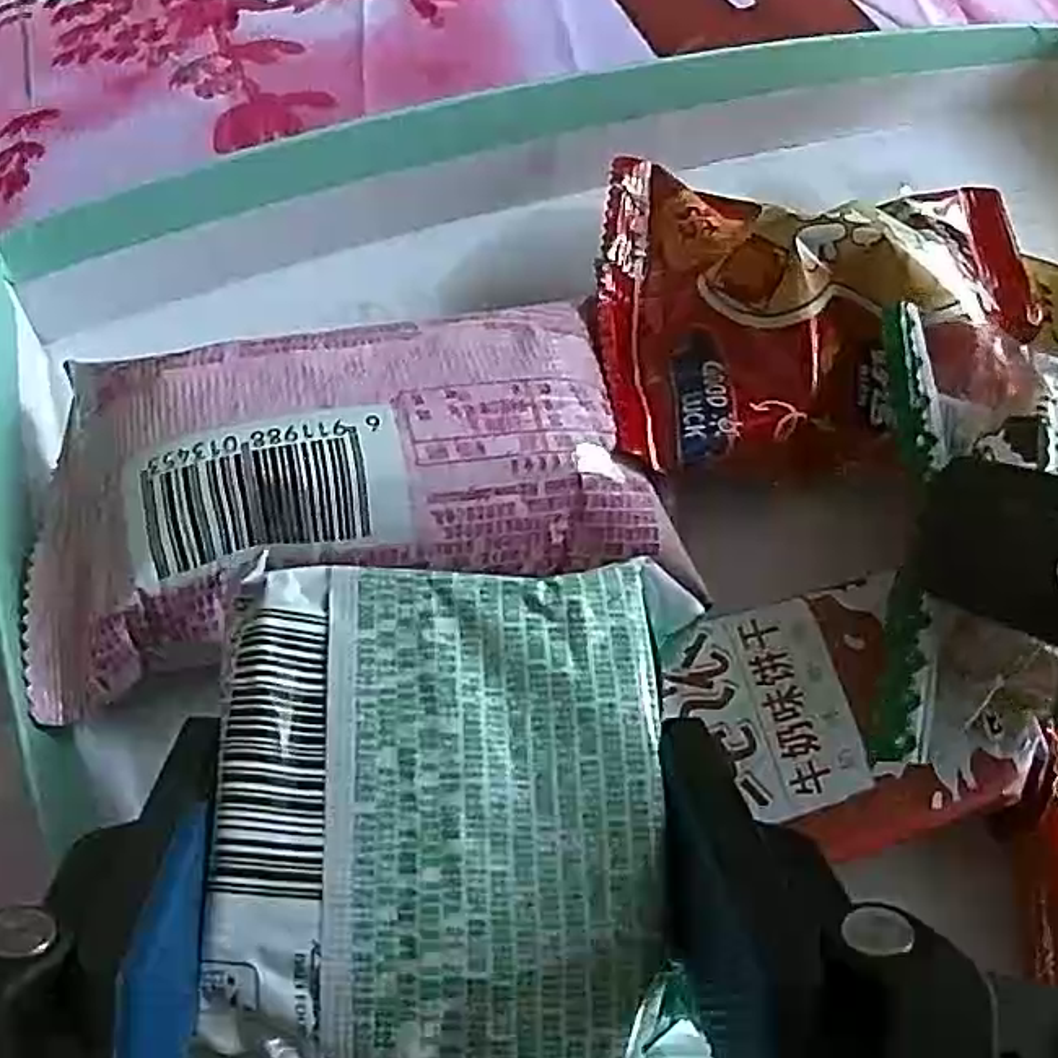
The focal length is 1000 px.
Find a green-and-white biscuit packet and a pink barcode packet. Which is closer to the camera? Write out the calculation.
Green-and-white biscuit packet: at (435, 887), depth ≈ 9.3 cm
Pink barcode packet: at (443, 438), depth ≈ 13.9 cm
Comparison: 9.3 < 13.9
Answer: green-and-white biscuit packet
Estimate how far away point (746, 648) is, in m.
0.134
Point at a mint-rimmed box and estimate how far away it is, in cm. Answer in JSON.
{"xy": [471, 204], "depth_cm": 20.6}
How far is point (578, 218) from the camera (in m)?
0.208
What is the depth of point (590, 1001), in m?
0.090
